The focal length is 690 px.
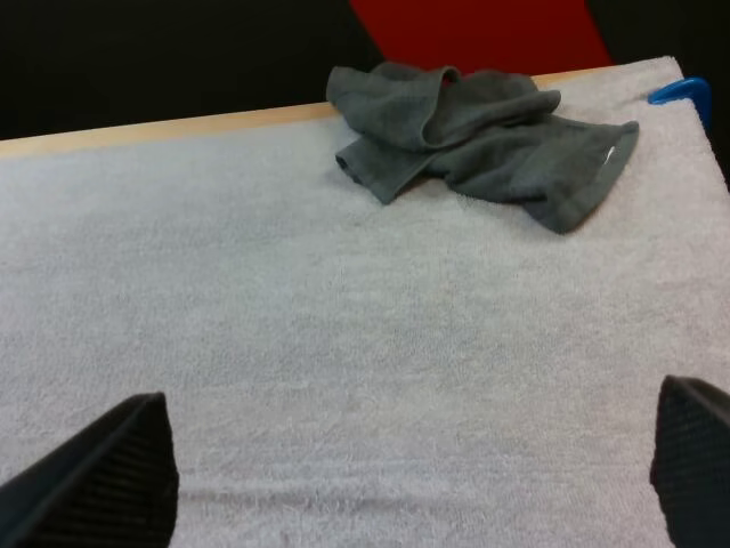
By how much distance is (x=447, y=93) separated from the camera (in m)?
0.660

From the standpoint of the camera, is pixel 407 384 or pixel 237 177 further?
pixel 237 177

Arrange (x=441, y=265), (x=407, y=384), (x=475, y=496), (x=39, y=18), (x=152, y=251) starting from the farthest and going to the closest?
(x=39, y=18) > (x=152, y=251) > (x=441, y=265) > (x=407, y=384) > (x=475, y=496)

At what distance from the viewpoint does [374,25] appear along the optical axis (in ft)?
2.826

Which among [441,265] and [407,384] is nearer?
[407,384]

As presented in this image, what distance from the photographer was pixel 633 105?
2.147ft

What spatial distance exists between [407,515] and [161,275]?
32.2cm

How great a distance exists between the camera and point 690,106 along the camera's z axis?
63.6 centimetres

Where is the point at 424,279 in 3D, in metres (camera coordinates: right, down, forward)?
(0.040, -0.004, 0.537)

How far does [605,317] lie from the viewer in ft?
1.558

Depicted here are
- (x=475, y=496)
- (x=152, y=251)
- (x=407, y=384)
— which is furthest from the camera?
(x=152, y=251)

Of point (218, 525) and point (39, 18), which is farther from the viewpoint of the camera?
point (39, 18)

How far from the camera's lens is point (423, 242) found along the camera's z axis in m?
0.567

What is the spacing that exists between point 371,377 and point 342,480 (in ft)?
0.258

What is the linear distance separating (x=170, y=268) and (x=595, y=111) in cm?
41.8

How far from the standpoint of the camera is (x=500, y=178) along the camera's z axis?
0.581 metres

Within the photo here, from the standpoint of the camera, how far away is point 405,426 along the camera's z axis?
44.1 centimetres

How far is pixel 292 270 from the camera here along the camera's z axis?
57.6 centimetres

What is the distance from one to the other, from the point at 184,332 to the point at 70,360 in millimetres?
92

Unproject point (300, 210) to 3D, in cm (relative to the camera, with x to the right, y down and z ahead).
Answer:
(-6.6, -6.8, 63.5)

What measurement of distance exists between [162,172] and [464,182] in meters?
0.328

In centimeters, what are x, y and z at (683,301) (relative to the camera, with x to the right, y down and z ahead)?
(20.9, 1.2, 47.2)

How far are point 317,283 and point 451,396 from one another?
0.160 metres
